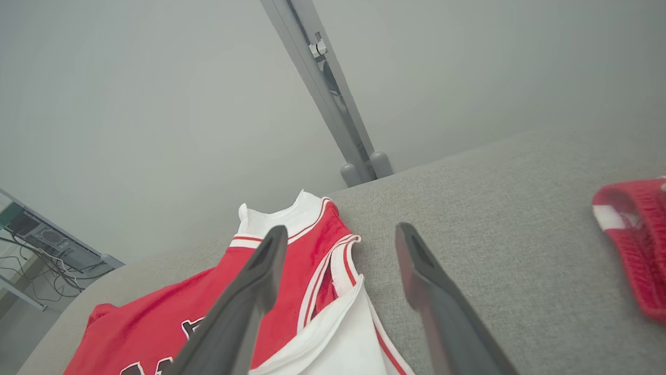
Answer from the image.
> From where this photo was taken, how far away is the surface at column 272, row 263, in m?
~0.085 m.
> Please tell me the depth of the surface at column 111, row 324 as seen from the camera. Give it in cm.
~30.0 cm.
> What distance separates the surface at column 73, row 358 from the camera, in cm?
~30.2 cm.
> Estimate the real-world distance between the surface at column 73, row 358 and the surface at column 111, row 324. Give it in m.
~0.075 m.
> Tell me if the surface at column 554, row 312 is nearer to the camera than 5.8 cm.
Nope.
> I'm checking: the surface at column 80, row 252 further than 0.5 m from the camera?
Yep.
